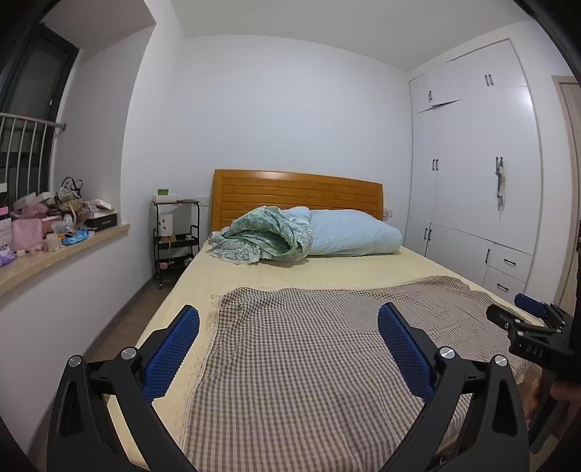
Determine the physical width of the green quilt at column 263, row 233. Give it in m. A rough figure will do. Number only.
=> 0.29
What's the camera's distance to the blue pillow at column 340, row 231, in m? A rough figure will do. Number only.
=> 1.53
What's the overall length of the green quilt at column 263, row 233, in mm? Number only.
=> 646
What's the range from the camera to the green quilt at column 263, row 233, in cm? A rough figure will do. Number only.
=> 127
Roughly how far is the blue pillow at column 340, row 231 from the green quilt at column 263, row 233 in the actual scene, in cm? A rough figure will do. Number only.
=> 57
